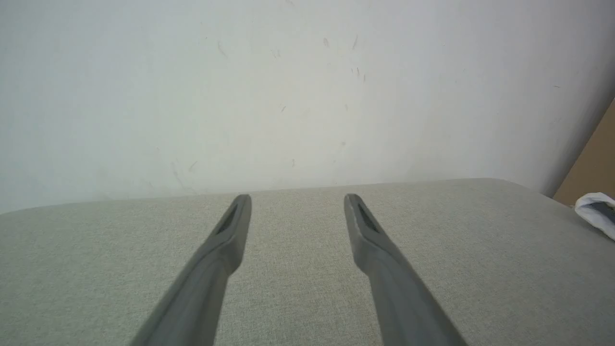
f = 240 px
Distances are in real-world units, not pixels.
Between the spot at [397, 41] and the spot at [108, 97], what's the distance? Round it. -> 0.60m.
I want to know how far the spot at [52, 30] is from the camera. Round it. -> 0.37m.
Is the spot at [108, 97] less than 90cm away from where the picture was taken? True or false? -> True.
